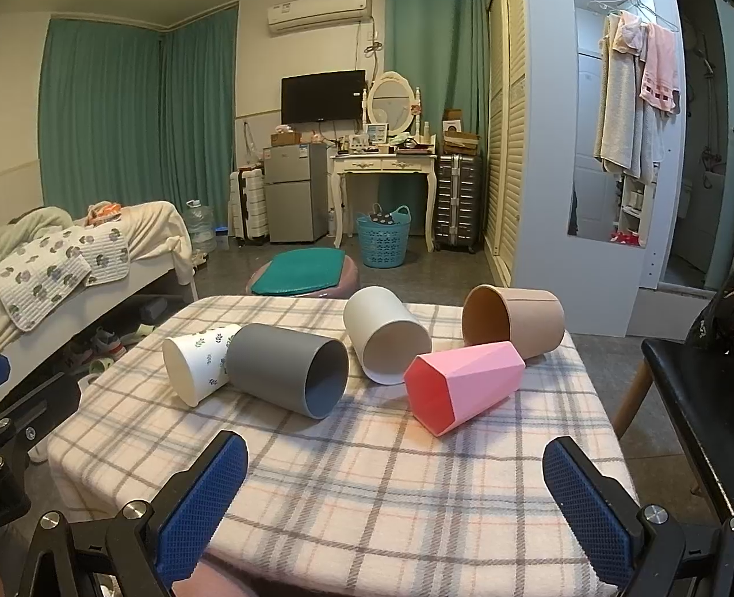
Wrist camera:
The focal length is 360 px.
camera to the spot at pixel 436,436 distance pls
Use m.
The spot at pixel 436,436 sits about 0.270 m away.
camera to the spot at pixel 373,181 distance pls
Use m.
Roughly 2.699 m.
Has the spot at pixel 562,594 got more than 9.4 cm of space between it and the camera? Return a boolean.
true
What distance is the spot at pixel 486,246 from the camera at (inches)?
Its depth is about 97.9 in.
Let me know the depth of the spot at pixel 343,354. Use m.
About 0.313 m.
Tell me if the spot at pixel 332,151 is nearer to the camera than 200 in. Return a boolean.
true
